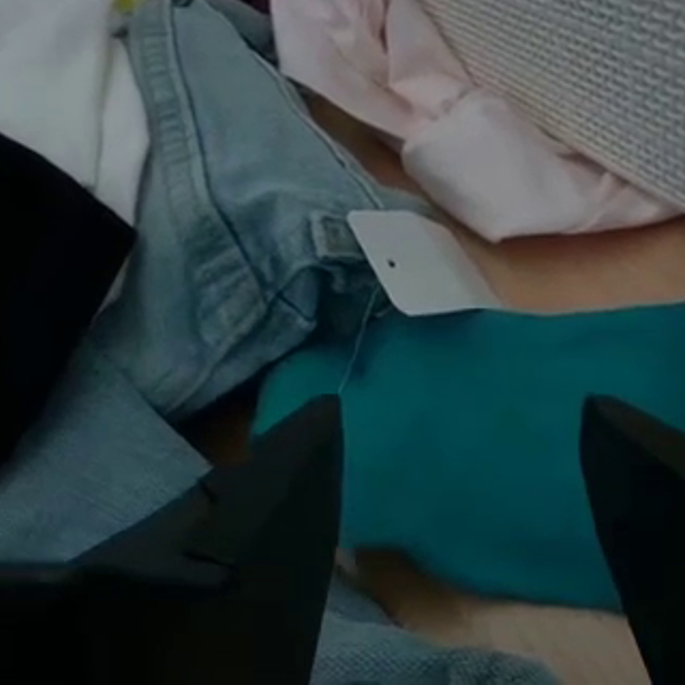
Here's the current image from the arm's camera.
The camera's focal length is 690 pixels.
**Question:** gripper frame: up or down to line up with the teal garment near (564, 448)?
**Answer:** Down.

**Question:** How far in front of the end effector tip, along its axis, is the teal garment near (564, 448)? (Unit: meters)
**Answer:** About 0.051 m.

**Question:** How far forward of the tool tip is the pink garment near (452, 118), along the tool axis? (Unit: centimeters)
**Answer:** 13.7 cm.

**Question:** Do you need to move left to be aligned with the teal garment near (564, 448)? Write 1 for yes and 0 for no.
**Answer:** 0

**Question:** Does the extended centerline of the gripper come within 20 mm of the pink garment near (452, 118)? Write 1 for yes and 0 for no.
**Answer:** 0

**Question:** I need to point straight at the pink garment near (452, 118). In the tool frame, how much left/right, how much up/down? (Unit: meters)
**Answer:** Right: 0.008 m, then up: 0.033 m.

